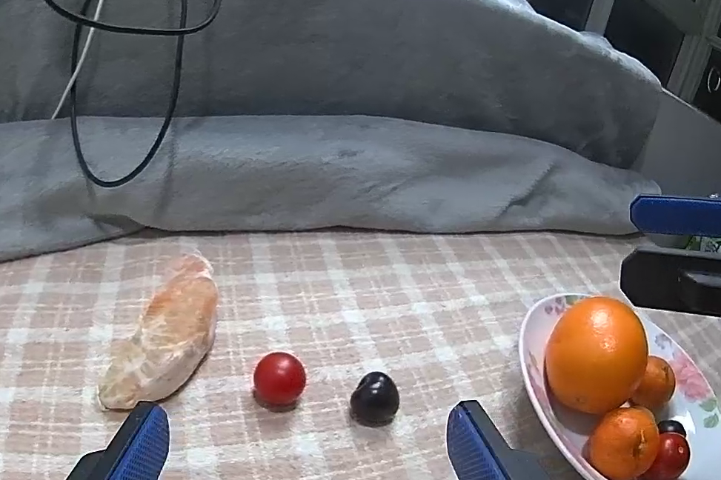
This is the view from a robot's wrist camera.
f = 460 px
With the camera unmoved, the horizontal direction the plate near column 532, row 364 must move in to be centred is left.
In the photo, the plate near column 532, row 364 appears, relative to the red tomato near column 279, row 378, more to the right.
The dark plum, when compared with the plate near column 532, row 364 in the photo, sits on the left.
